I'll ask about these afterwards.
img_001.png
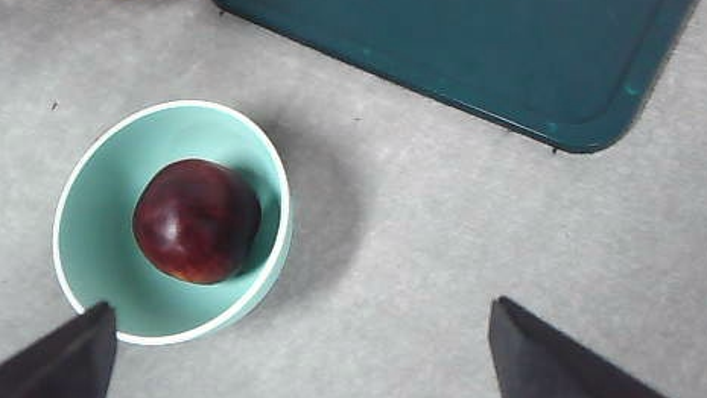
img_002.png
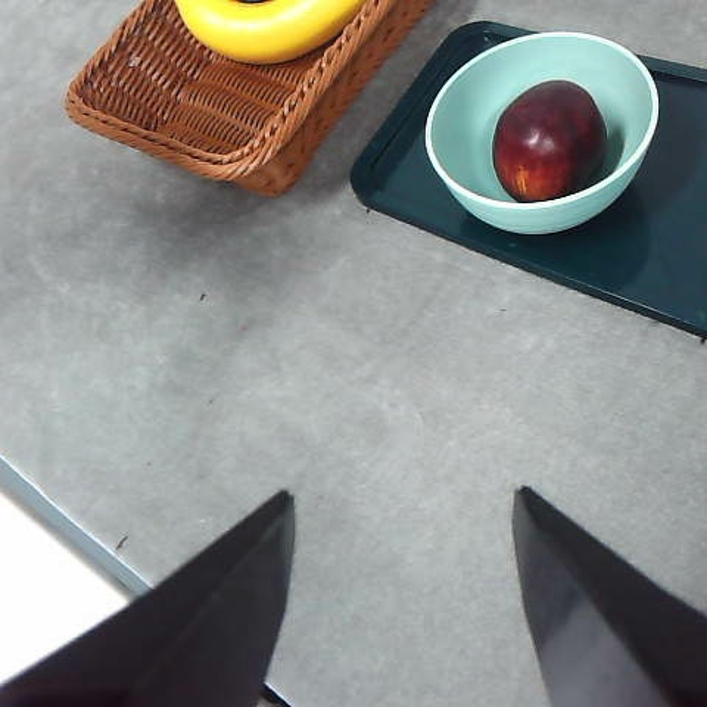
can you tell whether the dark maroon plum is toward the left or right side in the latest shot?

right

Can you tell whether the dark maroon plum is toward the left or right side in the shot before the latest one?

left

